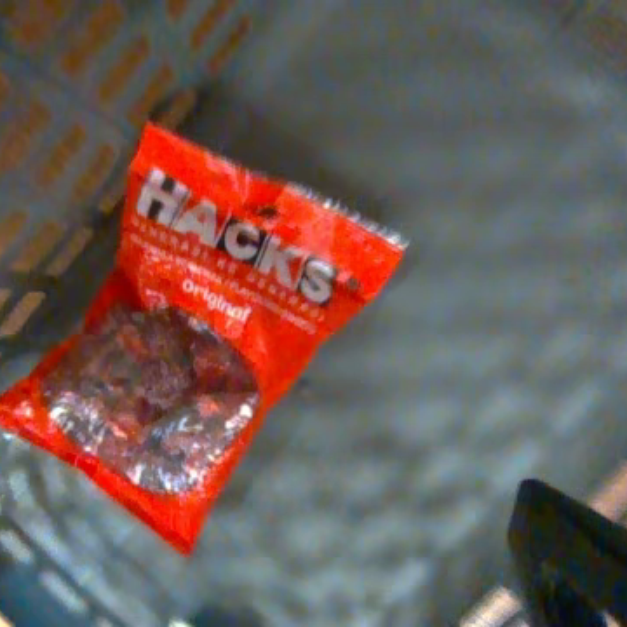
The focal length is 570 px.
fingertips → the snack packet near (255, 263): 0.14 metres
